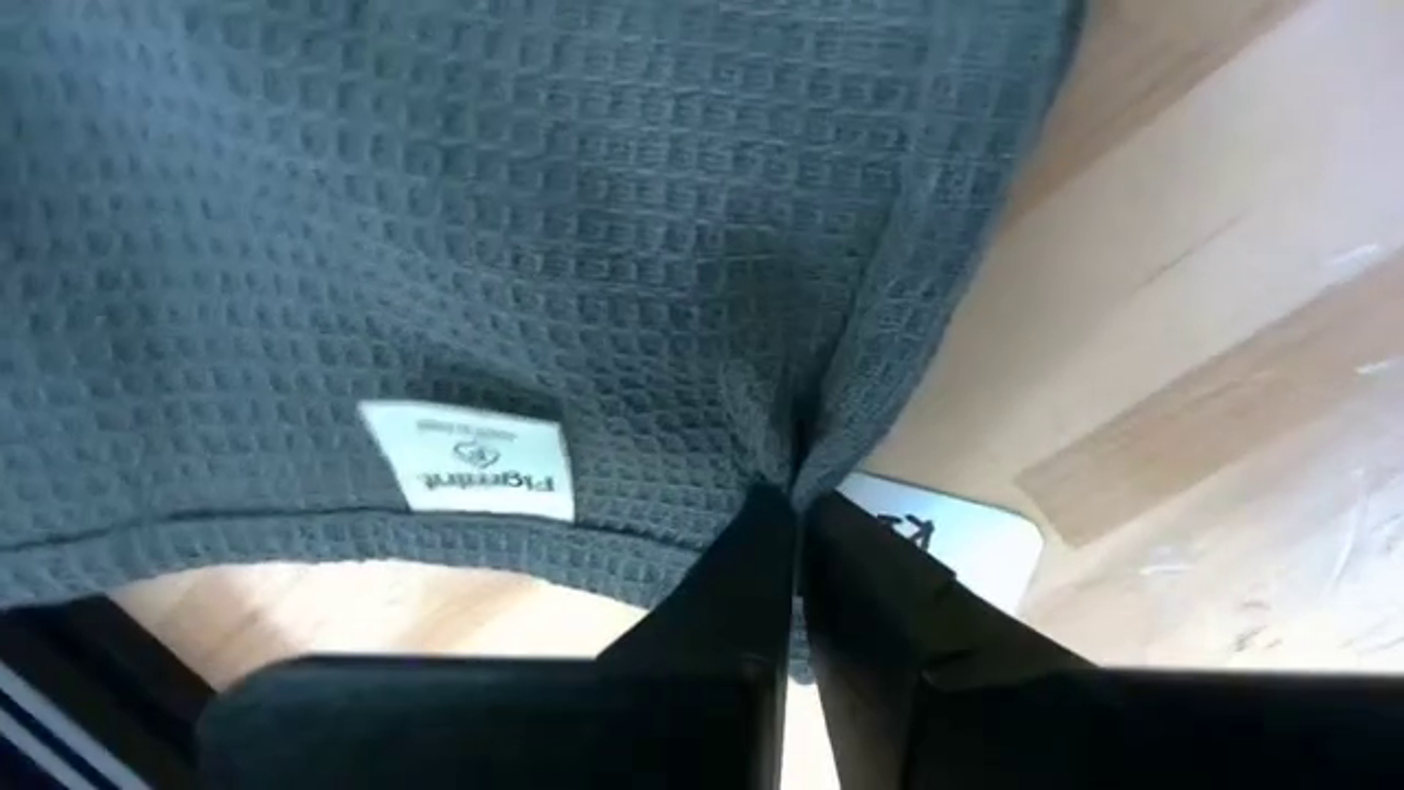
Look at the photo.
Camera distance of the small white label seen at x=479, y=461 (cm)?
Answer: The depth is 11.5 cm.
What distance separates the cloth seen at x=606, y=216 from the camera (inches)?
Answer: 3.8 in, roughly.
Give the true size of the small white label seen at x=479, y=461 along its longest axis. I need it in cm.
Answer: Looks like 3.1 cm.
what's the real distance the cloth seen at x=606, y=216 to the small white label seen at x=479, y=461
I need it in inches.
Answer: That's roughly 1.8 in.
